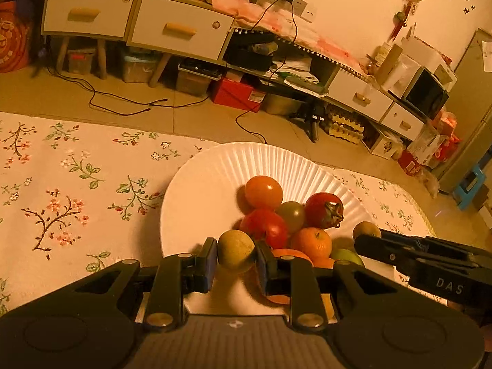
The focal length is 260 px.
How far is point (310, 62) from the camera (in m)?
1.094
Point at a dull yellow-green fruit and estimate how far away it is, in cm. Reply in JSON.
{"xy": [235, 251], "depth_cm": 14.1}
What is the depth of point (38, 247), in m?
0.137
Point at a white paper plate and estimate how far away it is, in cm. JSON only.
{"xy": [202, 199], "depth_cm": 19.6}
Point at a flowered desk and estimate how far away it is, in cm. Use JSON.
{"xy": [54, 192], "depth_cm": 17.0}
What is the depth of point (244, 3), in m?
0.865
